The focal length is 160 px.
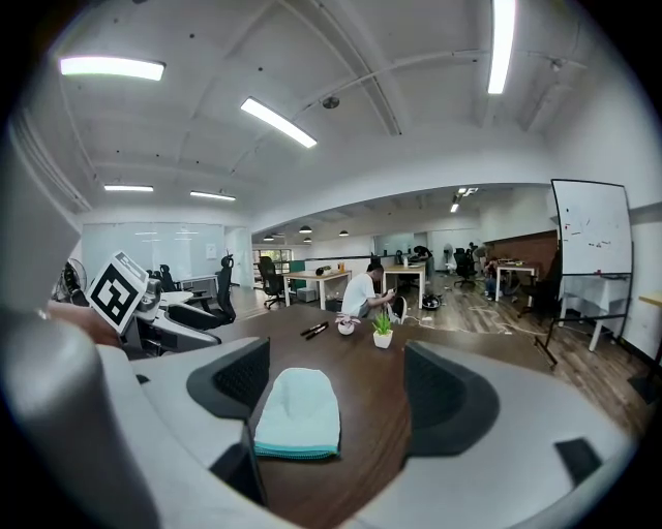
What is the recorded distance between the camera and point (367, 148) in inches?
105.52

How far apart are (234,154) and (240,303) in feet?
12.037

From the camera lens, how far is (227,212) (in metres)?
4.442

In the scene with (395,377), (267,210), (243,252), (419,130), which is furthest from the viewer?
(243,252)

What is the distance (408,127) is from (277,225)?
401.6cm

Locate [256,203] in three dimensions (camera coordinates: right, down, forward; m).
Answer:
(-2.758, -2.169, 4.868)

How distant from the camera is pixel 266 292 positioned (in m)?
3.145

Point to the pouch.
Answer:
(297, 413)

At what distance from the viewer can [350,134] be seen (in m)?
2.611

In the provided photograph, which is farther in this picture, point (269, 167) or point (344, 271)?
point (269, 167)

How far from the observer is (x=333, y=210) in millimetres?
3392

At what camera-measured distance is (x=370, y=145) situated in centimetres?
263.9

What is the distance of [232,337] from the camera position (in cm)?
55.0

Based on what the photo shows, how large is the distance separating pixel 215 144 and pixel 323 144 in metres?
2.348

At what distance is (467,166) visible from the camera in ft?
5.945

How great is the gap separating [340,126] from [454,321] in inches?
151.62

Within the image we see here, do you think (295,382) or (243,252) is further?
(243,252)

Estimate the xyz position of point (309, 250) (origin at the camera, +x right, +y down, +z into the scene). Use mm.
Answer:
(-966, -557, 5794)
